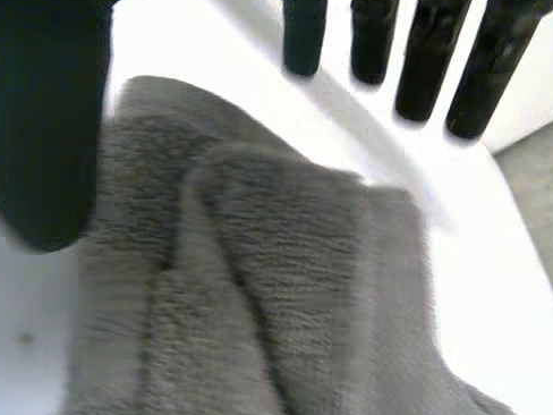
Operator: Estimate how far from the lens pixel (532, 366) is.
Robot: It's roughly 42.1 cm from the lens.
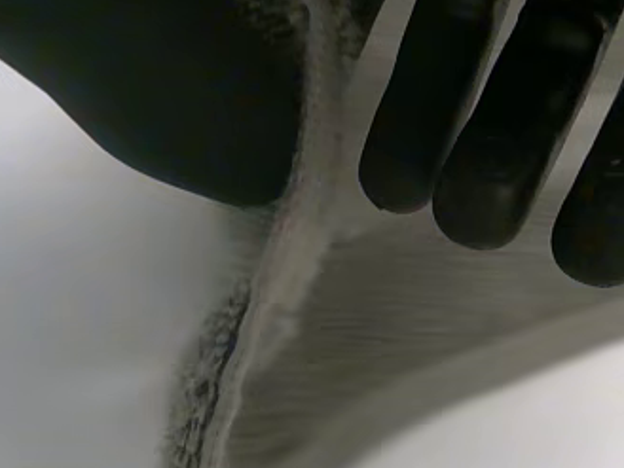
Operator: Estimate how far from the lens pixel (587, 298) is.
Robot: It's roughly 29.3 cm from the lens.
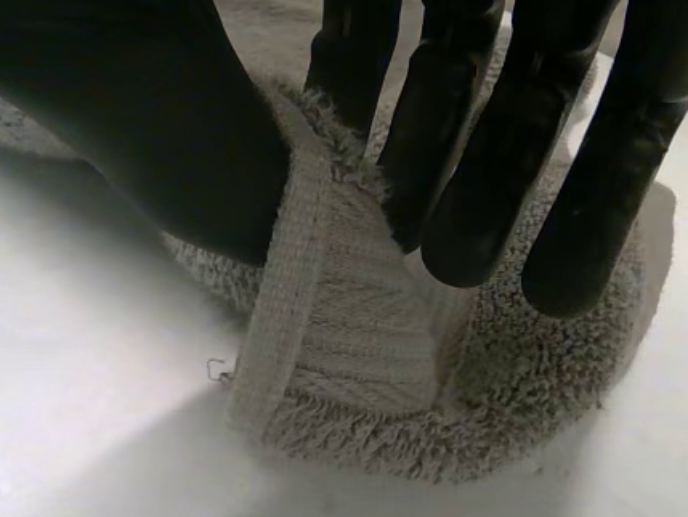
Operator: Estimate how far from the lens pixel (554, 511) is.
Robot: It's roughly 14.3 cm from the lens.
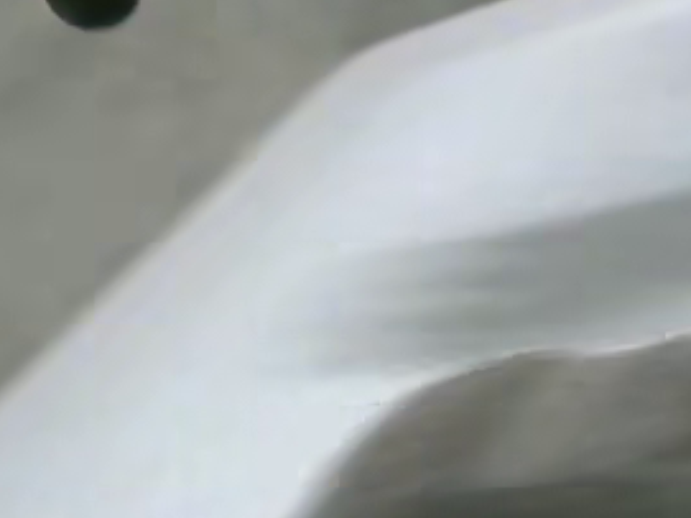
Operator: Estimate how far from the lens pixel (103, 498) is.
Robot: It's roughly 48.3 cm from the lens.
